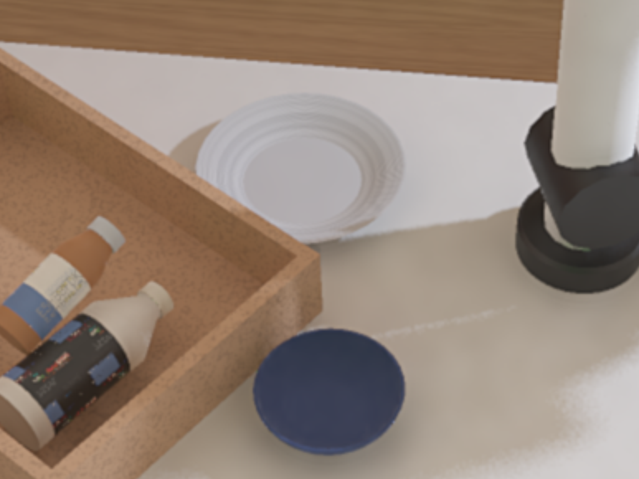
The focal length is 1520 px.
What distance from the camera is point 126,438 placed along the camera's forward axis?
46.23 inches

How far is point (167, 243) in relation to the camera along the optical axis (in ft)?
4.53

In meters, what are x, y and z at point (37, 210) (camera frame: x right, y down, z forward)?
(-0.258, -0.026, 1.412)

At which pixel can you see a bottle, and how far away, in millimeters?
(76, 365), 1219 millimeters

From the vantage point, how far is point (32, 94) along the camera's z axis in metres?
1.44

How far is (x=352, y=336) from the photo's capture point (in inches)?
49.90

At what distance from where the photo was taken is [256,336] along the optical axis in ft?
4.12

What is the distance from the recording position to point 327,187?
1.42 metres

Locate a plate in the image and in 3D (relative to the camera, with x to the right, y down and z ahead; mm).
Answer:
(306, 164), at (-12, -71, 1439)

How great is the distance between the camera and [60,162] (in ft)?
4.76

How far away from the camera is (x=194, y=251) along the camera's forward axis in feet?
4.50

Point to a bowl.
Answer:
(329, 392)
